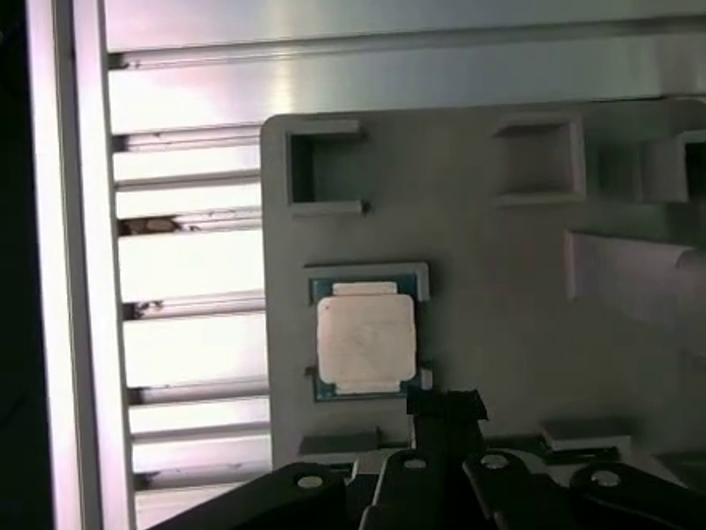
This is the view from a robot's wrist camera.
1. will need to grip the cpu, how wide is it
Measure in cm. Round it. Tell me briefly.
That'd be about 4 centimetres.
